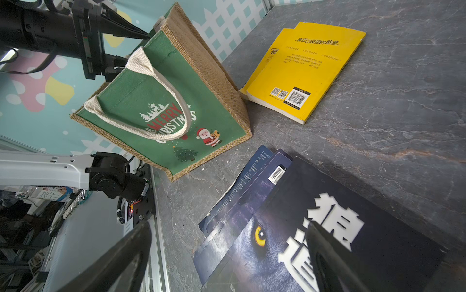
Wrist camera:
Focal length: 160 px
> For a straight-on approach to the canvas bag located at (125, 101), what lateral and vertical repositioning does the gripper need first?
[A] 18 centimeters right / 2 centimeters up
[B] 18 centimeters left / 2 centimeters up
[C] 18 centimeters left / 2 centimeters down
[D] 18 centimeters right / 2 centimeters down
[B] 18 centimeters left / 2 centimeters up
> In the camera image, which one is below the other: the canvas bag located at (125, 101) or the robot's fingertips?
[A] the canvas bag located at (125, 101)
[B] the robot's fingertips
[B] the robot's fingertips
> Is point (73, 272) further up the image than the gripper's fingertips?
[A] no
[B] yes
[A] no
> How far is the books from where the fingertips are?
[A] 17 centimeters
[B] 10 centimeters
[A] 17 centimeters
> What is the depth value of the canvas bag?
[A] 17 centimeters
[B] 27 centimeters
[B] 27 centimeters
